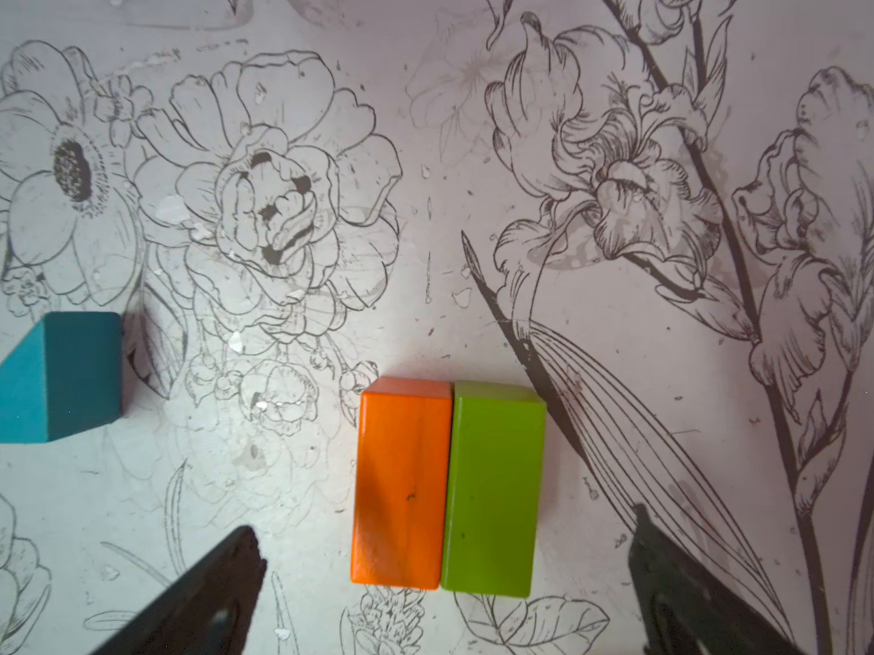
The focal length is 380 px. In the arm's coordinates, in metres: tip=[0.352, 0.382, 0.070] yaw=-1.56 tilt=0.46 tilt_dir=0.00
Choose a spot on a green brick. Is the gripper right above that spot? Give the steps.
Green brick: at (493, 487)
Going straight down, the gripper lands at: (445, 497)
Offset right in the picture ~ 0.016 m
Offset up in the picture ~ 0.004 m
Picture right, in the arm's axes = (cos(yaw), sin(yaw)) = (cos(-1.56), sin(-1.56)) = (0.011, -1.000)
Picture up, in the arm's axes = (-sin(yaw), cos(yaw)) = (1.000, 0.011)
Move = offset right * picture right + offset up * picture up = 0.016 * (0.011, -1.000) + 0.004 * (1.000, 0.011) = (0.004, -0.016) m
Goal = tip + move = (0.352, 0.382) + (0.004, -0.016) = (0.356, 0.366) m
Distance to move = sqrt(0.004**2 + (-0.016)**2) = 0.016 m
Lined up (within 0.02 m)? 0.016 < 0.02, so yes
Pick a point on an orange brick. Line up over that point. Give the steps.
Orange brick: at (401, 478)
Going straight down, the gripper lands at: (445, 497)
Offset right in the picture ~ -0.014 m
Offset up in the picture ~ 0.006 m
Picture right, in the arm's axes = (cos(yaw), sin(yaw)) = (cos(-1.56), sin(-1.56)) = (0.011, -1.000)
Picture up, in the arm's axes = (-sin(yaw), cos(yaw)) = (1.000, 0.011)
Move = offset right * picture right + offset up * picture up = -0.014 * (0.011, -1.000) + 0.006 * (1.000, 0.011) = (0.006, 0.014) m
Goal = tip + move = (0.352, 0.382) + (0.006, 0.014) = (0.358, 0.396) m
Distance to move = sqrt(0.006**2 + 0.014**2) = 0.015 m
Lined up already (within 0.02 m)? 0.015 < 0.02, so yes
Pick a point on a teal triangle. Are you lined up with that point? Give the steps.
Teal triangle: at (39, 381)
Going straight down, the gripper lands at: (445, 497)
Offset right in the picture ~ -0.134 m
Offset up in the picture ~ 0.034 m
Picture right, in the arm's axes = (cos(yaw), sin(yaw)) = (cos(-1.56), sin(-1.56)) = (0.011, -1.000)
Picture up, in the arm's axes = (-sin(yaw), cos(yaw)) = (1.000, 0.011)
Move = offset right * picture right + offset up * picture up = -0.134 * (0.011, -1.000) + 0.034 * (1.000, 0.011) = (0.033, 0.134) m
Goal = tip + move = (0.352, 0.382) + (0.033, 0.134) = (0.385, 0.516) m
Distance to move = sqrt(0.033**2 + 0.134**2) = 0.138 m
Lined up (within 0.02 m)? 0.138 >= 0.02, so no
